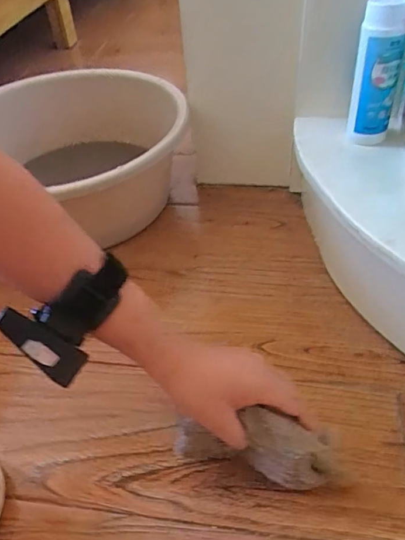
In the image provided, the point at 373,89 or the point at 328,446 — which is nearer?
the point at 328,446

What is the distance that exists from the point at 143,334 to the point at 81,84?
0.58m

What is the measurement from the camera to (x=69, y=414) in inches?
17.45

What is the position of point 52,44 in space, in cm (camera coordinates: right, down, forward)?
(-45.5, -68.3, 133.8)

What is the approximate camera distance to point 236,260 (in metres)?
0.59

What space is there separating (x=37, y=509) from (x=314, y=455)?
0.25 m

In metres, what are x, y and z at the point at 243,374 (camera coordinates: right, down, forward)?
(0.033, 0.083, 0.334)

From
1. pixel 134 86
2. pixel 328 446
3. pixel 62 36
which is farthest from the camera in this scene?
pixel 62 36

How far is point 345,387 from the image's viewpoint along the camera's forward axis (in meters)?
0.45

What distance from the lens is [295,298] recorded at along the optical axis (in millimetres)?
543

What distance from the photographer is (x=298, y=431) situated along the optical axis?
33.5 centimetres

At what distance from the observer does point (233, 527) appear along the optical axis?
1.178ft

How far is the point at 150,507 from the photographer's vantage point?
1.228 ft

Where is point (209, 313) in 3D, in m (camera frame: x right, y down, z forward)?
(0.009, 0.055, 0.532)

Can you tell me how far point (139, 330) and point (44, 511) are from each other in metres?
0.21

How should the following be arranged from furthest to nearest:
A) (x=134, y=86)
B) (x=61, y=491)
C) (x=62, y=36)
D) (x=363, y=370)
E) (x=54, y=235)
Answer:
(x=62, y=36)
(x=134, y=86)
(x=363, y=370)
(x=61, y=491)
(x=54, y=235)

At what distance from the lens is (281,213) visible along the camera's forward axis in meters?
0.66

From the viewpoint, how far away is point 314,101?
0.96m

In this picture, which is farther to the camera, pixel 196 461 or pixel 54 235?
pixel 196 461

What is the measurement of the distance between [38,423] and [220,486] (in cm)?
19.9

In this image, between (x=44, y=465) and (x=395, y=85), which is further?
(x=395, y=85)

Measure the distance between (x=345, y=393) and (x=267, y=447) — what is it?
0.15 m

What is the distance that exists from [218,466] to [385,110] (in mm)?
447
